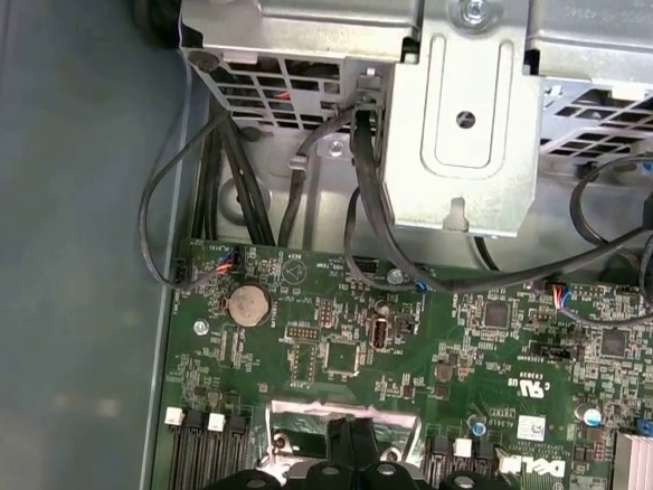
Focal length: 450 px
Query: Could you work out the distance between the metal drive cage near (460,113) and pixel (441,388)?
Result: ~5.3 in
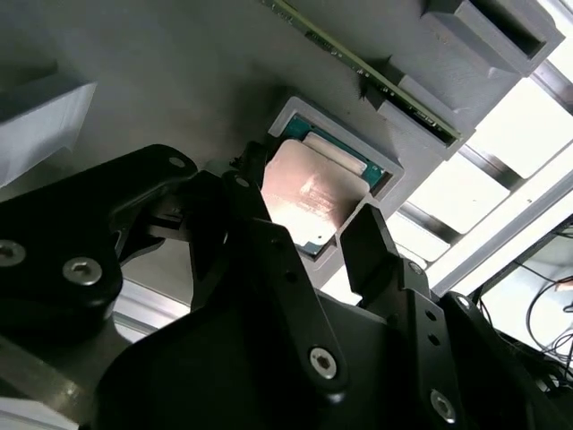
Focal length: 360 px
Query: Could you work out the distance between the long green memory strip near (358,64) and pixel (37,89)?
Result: ~4.3 in
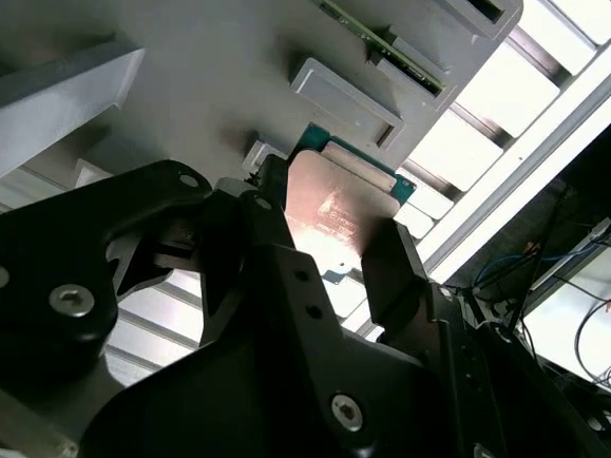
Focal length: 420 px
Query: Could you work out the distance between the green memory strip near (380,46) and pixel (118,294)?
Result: ~5.8 in
